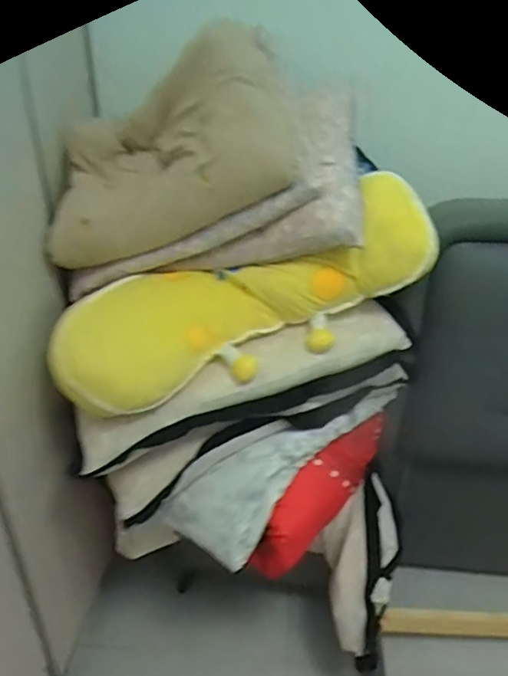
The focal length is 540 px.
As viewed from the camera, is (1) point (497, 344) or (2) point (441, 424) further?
(2) point (441, 424)

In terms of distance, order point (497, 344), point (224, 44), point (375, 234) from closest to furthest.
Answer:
point (224, 44) → point (375, 234) → point (497, 344)

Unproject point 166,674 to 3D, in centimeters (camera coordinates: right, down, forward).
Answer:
(-23.3, 89.4, 143.9)

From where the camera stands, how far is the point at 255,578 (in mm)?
1497

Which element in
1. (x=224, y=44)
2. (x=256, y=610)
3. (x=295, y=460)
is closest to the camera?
(x=224, y=44)

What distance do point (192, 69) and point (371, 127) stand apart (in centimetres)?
80.2

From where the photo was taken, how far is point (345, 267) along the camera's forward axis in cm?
96.4

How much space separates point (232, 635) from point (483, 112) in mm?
1745

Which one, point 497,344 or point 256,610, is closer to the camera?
point 497,344

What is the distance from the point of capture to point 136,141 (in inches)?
38.43

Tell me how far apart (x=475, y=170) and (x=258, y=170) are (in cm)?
113.0

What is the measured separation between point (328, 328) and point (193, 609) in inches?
36.87

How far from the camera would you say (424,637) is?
4.529 ft

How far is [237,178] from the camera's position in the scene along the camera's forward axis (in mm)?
939

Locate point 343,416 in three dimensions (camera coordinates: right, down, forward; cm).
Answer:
(18.4, 16.1, 111.2)

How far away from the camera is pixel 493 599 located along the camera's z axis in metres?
1.529

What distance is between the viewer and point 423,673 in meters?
1.369

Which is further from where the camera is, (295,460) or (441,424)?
(441,424)

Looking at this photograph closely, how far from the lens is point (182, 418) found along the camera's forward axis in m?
0.965

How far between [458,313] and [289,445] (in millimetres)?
447

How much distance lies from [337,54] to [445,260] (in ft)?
2.544

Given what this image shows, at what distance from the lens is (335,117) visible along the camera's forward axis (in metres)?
0.968

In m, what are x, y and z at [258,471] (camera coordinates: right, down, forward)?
(0.008, 0.248, 1.004)
